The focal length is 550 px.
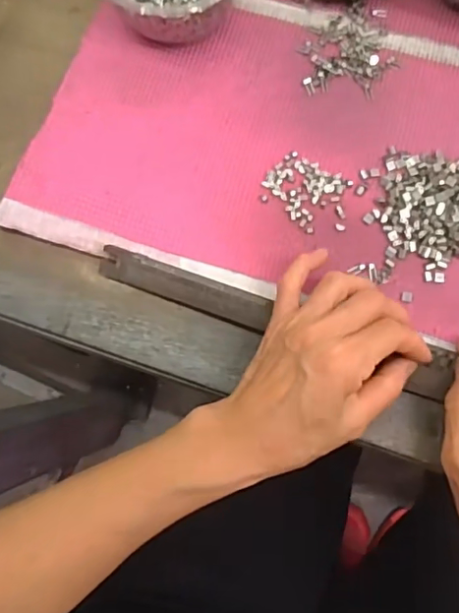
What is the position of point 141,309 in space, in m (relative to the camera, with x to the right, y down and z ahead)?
(-0.059, 0.001, 0.379)

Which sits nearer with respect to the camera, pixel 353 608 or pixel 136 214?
pixel 136 214

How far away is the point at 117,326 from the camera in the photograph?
37.8 centimetres

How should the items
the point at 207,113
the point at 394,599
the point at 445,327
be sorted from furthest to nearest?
the point at 394,599 → the point at 207,113 → the point at 445,327

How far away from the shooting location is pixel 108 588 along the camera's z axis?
508mm

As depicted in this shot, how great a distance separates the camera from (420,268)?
0.367 m

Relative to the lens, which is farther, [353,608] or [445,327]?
[353,608]

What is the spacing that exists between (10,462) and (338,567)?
1.378 ft

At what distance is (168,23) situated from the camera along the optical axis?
371 mm

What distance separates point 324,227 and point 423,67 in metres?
0.152

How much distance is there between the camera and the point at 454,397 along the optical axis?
32.8 centimetres

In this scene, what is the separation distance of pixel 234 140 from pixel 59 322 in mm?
176

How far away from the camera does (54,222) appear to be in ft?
1.243

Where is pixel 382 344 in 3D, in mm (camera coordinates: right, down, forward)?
(87, 21, 306)

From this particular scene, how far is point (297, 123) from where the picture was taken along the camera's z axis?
1.286ft

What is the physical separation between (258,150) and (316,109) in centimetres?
5.5

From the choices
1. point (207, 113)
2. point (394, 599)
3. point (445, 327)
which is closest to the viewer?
point (445, 327)

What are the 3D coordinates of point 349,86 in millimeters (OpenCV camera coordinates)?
(90, -165, 396)

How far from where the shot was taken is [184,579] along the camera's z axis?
1.755ft

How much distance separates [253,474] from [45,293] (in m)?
0.188

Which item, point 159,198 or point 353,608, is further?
point 353,608

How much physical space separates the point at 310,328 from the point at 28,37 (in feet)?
1.060

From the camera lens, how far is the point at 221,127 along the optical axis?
0.393 m
